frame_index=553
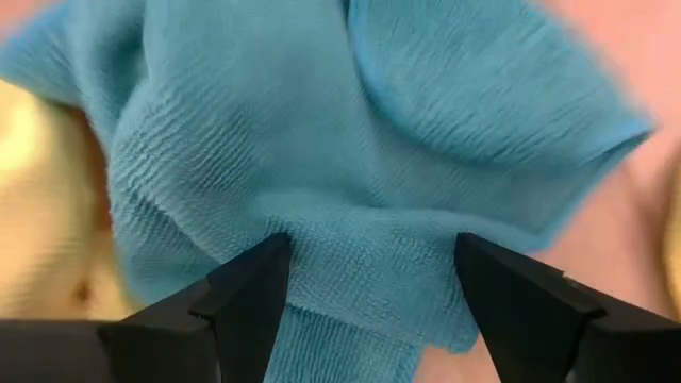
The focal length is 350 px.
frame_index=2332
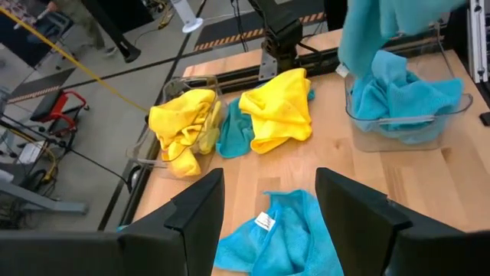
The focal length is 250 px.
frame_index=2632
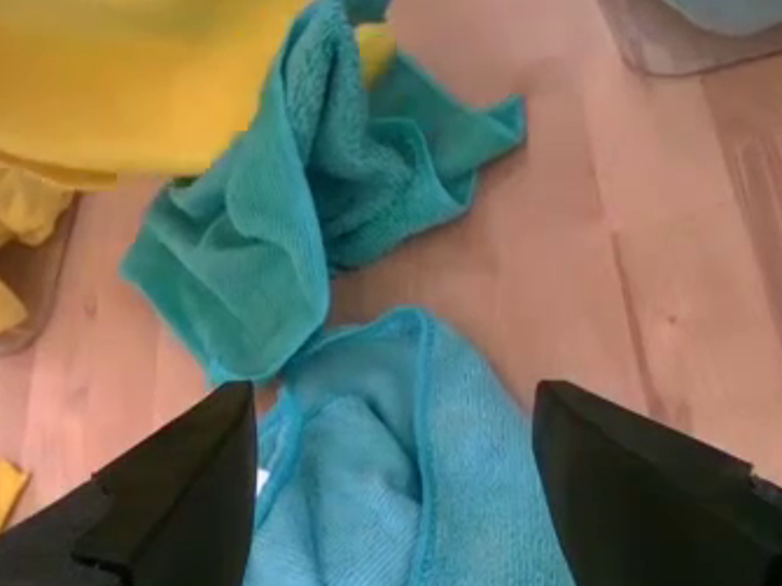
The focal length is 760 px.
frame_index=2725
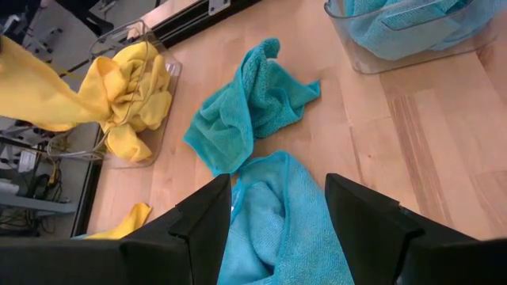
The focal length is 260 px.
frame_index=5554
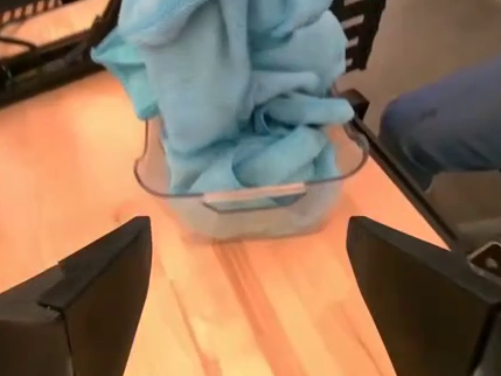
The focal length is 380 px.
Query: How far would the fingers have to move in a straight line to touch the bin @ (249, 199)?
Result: Close to 16.9 cm.
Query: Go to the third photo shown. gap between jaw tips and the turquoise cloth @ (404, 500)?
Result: That's about 16.9 cm.
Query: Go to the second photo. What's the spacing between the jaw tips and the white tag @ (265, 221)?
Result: Around 30.0 cm to the white tag @ (265, 221).
